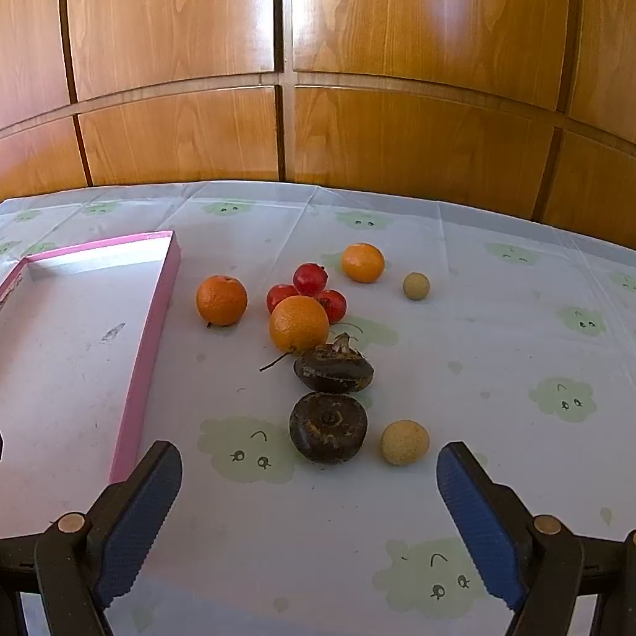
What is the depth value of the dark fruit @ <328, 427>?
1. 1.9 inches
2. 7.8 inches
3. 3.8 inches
2

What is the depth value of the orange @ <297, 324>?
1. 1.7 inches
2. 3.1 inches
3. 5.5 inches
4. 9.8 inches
4

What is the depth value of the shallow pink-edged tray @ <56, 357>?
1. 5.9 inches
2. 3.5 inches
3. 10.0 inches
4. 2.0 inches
3

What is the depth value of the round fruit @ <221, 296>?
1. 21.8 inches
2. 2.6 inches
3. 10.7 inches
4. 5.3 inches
3

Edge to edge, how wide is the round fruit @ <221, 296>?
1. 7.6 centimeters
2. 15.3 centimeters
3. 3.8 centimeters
3

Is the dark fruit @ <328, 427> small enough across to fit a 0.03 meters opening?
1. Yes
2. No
2

